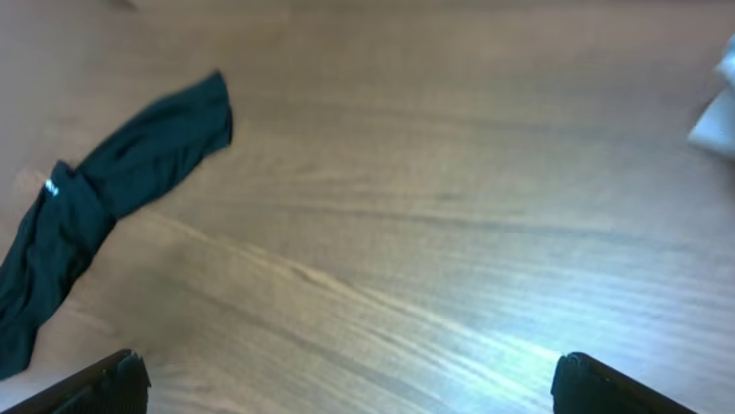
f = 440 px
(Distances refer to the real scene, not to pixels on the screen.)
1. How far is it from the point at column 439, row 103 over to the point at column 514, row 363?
approx. 11 inches
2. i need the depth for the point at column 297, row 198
approx. 21 inches
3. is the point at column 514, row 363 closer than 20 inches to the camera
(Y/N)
Y
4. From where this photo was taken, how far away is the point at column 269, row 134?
approx. 23 inches
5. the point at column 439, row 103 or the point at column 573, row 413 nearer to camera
the point at column 573, row 413
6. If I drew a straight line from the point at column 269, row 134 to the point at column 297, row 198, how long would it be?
approx. 5 inches
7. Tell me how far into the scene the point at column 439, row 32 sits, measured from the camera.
approx. 22 inches
